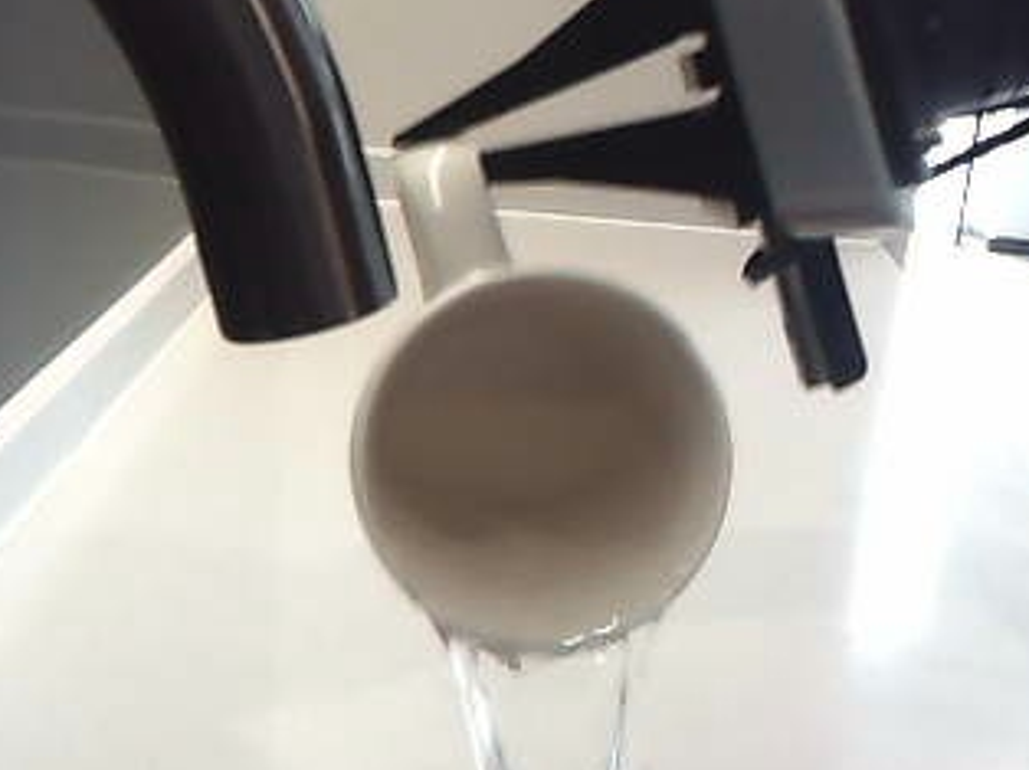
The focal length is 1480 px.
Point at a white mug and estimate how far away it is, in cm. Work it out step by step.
Position in the image: (539, 430)
Edge pixels: (371, 380), (730, 439)
Span in pixels = √((730 − 371)² + (439 − 380)²) = 364 px
Physical span ≈ 8.6 cm
Depth = focal length × physical span / span in pixels = 1480 × 8.6 / 364 = 35.0 cm
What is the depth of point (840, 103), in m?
0.284
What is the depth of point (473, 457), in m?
0.361
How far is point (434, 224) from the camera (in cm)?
36.1
